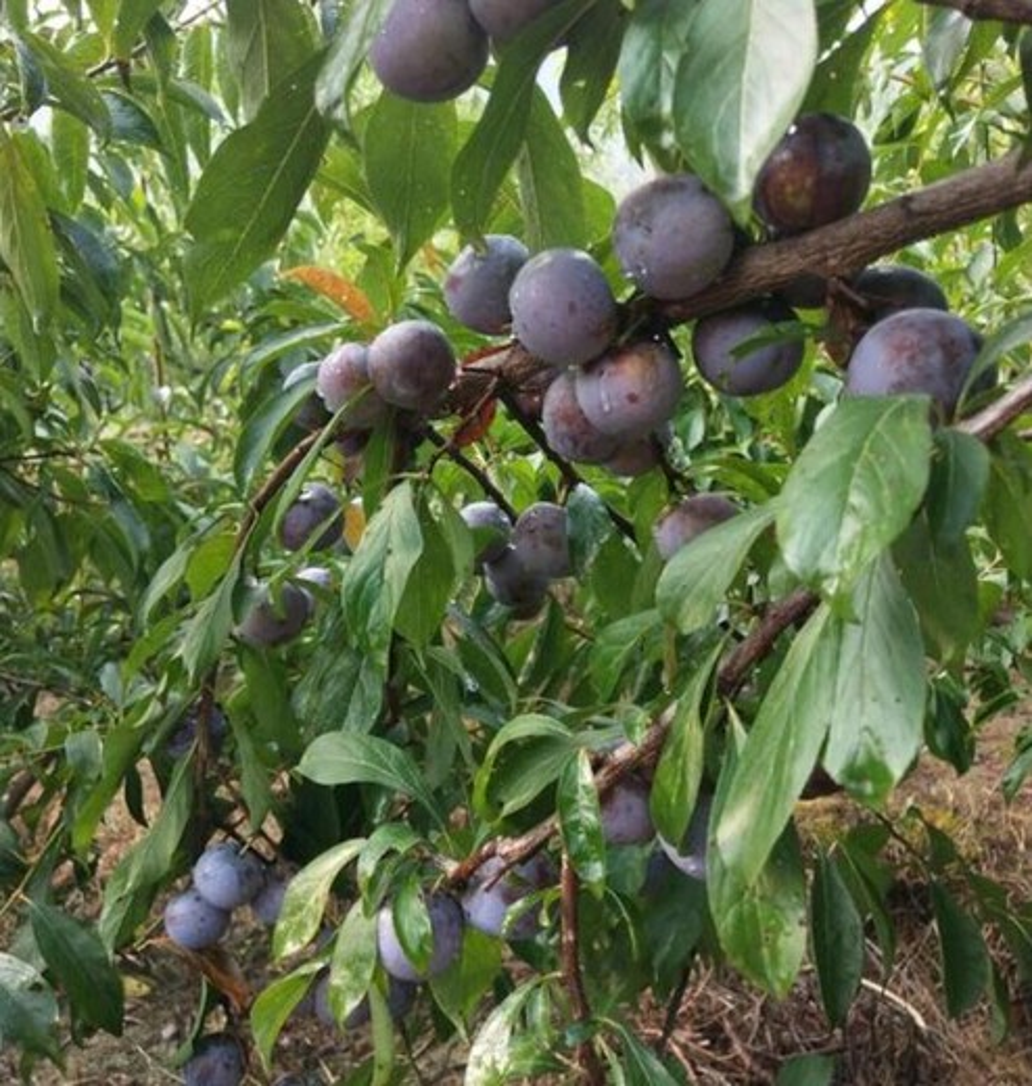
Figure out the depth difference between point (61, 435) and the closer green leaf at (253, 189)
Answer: about 68.2 centimeters
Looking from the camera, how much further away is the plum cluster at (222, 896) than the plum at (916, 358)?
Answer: about 37.3 centimeters
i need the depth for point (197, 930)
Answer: about 105.2 centimeters
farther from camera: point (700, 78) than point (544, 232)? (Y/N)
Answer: N
